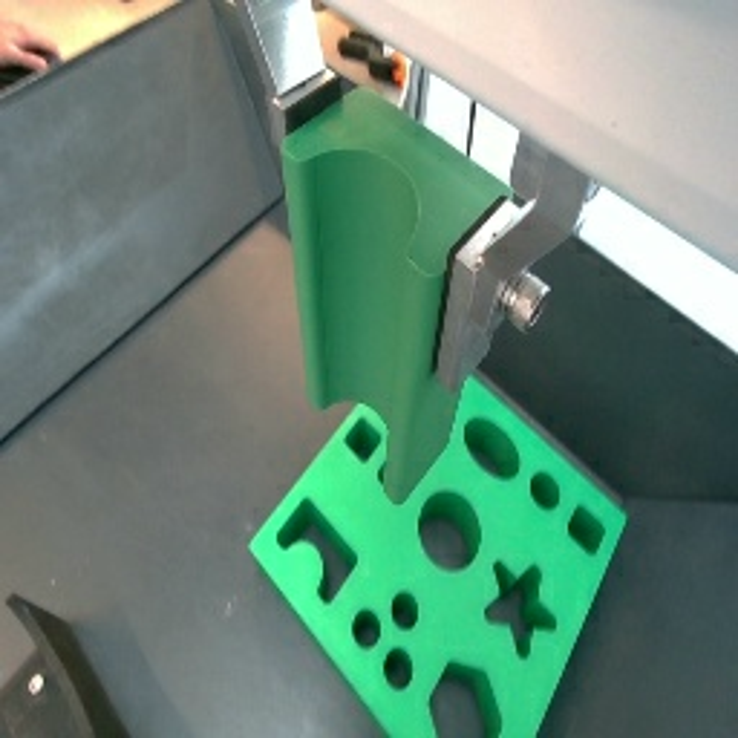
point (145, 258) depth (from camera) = 52.3cm
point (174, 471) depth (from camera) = 44.9cm
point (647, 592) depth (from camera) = 37.3cm
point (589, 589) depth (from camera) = 36.0cm
